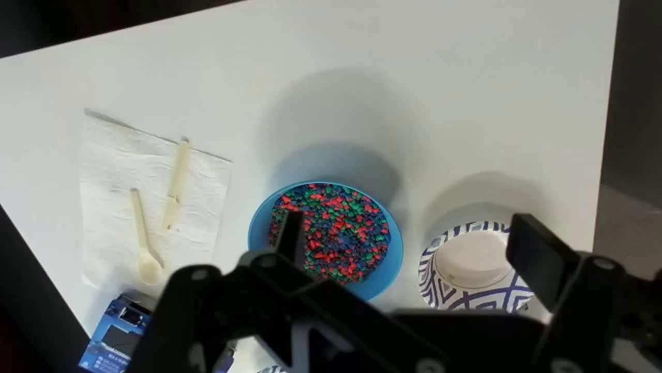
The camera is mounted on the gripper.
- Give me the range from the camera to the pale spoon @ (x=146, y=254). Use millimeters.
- about 525 millimeters
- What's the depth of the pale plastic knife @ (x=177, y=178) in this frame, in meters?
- about 0.473 meters
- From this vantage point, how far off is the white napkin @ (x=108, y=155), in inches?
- about 18.3 inches
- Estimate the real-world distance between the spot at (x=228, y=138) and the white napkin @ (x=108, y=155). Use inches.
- about 6.1 inches
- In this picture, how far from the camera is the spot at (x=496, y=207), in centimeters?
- about 45.5 centimeters
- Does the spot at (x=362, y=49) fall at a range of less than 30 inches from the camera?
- yes
